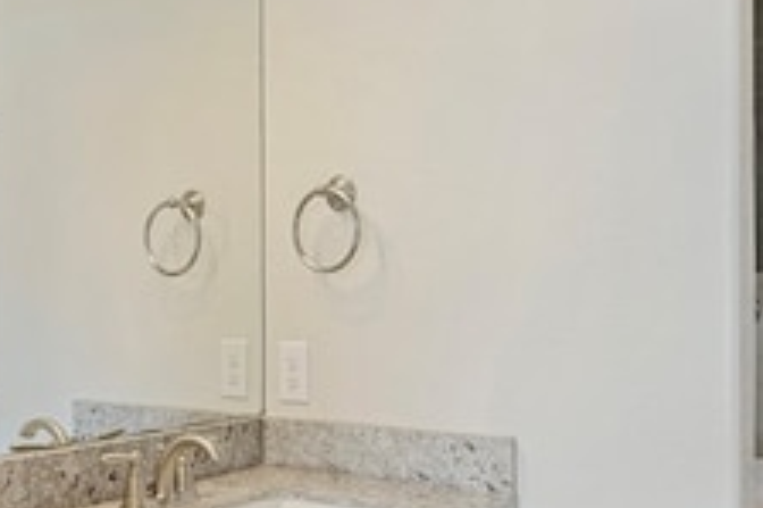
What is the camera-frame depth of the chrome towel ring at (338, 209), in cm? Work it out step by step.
Edges: (331, 175), (330, 276)
Real span parallel to the image plane ≈ 20.3 cm
Span in the image = √((331 − 330)² + (276 − 175)²) = 101 px
Focal length ≈ 910 px
Distance = focal length × real span / span in the image = 910 × 20.3 / 101 = 182.9 cm
